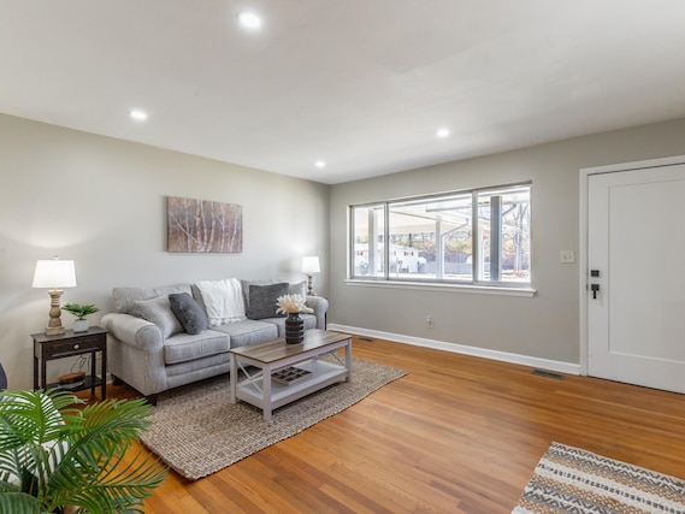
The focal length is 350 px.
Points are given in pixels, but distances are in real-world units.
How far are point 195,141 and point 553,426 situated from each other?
12.9 feet

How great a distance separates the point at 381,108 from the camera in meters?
2.75

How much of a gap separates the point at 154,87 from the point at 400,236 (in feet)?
11.3

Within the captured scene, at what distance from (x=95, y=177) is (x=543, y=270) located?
14.8 feet

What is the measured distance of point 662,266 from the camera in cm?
295

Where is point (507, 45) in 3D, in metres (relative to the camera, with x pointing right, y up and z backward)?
(0.90, 1.16, -1.88)

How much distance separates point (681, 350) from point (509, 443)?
1.99 m

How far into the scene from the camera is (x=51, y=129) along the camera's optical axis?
315cm

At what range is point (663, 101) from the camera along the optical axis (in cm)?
254

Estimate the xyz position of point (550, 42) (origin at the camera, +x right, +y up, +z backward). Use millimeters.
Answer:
(1129, 1160, -1853)

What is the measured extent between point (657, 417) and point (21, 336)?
16.5ft

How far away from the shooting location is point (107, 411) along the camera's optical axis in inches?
36.7

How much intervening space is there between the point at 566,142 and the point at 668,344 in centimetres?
205

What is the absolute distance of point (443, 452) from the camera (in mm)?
2123

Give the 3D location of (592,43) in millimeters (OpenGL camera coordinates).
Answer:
(1367, 1162, -1857)

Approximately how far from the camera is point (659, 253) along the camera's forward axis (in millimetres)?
2964

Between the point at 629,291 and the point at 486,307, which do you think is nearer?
the point at 629,291

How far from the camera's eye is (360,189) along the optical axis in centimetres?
526

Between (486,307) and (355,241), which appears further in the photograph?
(355,241)

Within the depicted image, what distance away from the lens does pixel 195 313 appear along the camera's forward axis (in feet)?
10.8

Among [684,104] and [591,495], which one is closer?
[591,495]

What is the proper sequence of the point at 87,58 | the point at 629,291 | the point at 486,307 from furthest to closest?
1. the point at 486,307
2. the point at 629,291
3. the point at 87,58

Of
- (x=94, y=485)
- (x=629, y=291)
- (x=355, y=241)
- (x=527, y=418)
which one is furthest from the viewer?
(x=355, y=241)
